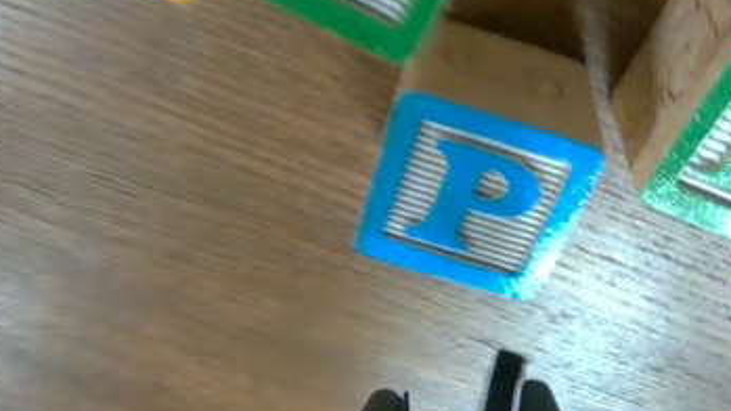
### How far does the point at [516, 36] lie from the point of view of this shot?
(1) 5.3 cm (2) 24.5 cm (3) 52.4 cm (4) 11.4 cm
4

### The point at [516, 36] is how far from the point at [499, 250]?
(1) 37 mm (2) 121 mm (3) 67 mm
1

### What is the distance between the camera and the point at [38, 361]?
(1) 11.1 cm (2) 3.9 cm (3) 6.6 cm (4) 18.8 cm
4

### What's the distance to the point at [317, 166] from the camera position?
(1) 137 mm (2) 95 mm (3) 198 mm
1

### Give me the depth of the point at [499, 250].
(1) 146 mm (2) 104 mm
2

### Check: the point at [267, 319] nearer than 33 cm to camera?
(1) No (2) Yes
2

